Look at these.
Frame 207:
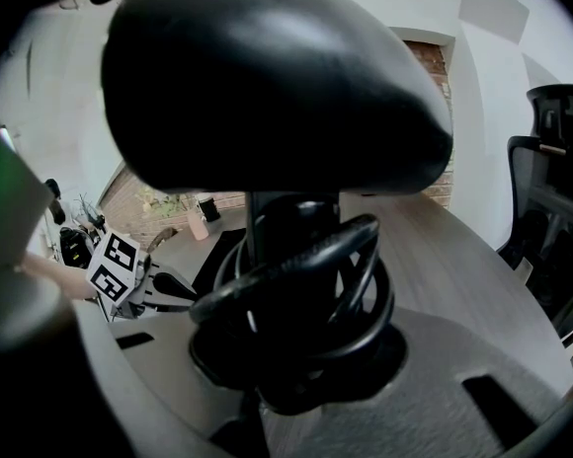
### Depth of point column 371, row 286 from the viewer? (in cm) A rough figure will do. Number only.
22

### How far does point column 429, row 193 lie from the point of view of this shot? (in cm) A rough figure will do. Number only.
53

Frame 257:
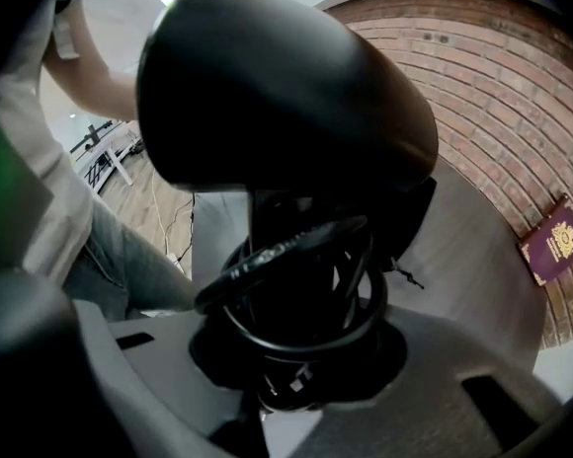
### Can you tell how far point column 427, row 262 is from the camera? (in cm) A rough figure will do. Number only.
18

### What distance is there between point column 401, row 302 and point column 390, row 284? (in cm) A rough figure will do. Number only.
3

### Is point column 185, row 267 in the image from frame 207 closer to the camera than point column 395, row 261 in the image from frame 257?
No

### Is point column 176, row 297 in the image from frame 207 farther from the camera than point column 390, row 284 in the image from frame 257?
Yes

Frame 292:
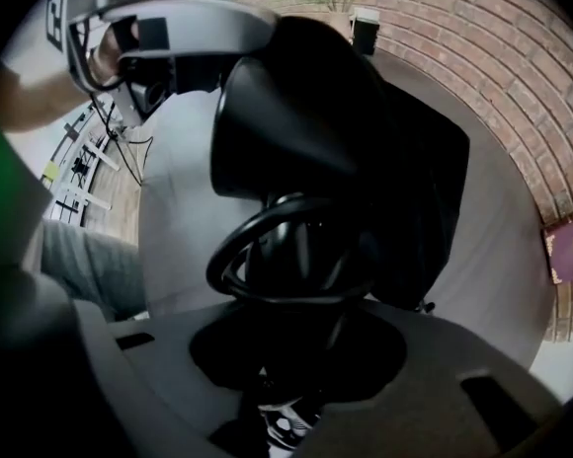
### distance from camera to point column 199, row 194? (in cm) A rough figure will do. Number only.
18

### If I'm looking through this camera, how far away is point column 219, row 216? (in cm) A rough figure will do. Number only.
17

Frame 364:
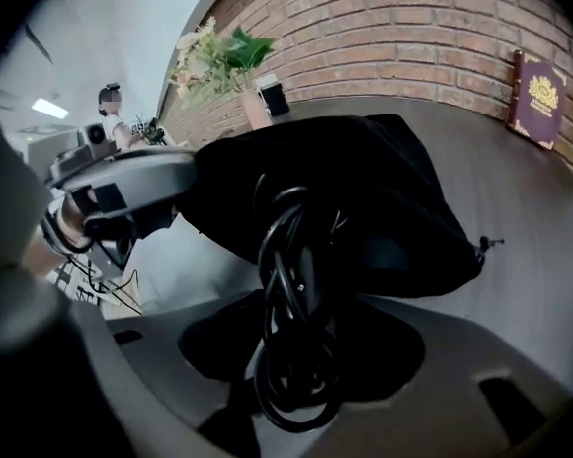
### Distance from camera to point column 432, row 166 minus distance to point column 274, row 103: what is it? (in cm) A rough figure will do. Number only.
-32

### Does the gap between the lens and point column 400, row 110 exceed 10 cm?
Yes

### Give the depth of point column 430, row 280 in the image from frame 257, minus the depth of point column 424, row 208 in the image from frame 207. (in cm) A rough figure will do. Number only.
-21

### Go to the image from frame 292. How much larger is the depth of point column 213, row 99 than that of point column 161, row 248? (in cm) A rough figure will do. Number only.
6

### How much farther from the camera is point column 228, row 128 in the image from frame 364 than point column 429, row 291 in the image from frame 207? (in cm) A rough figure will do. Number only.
94

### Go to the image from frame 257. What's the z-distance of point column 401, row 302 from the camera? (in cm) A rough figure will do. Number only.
15

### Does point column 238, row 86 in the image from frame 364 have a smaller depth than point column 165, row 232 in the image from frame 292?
No

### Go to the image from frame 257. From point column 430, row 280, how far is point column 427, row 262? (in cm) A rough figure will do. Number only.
3

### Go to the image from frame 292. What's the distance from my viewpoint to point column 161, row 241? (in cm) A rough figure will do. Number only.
17

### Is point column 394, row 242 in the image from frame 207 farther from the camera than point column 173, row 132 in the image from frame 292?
Yes

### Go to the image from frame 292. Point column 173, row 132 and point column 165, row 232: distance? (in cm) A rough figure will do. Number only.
19

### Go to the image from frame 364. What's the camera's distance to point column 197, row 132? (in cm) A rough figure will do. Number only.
161

